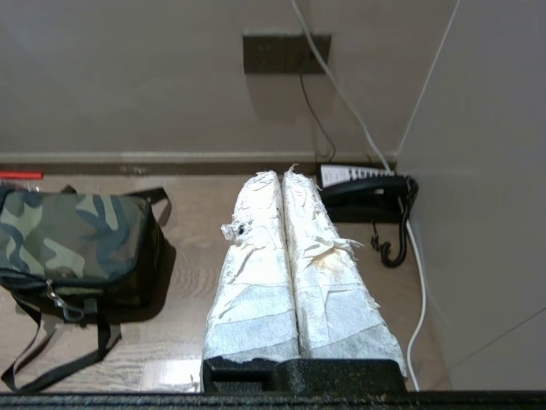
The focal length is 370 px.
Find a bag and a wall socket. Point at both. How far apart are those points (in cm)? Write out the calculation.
Bag: at (71, 248), depth ≈ 70.2 cm
Wall socket: at (278, 54), depth ≈ 74.4 cm
Offset in the image plane ≈ 55.9 cm
Depth offset = 74.4 − 70.2 = 4.2 cm
Straight-line distance = √(offset in the image plane² + depth offset²) = √(55.9² + 4.2²) = 56.1 cm
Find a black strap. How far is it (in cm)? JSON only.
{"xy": [108, 336], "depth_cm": 73.4}
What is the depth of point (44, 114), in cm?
88.9
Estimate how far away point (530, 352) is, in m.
0.49
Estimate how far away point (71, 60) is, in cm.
77.1
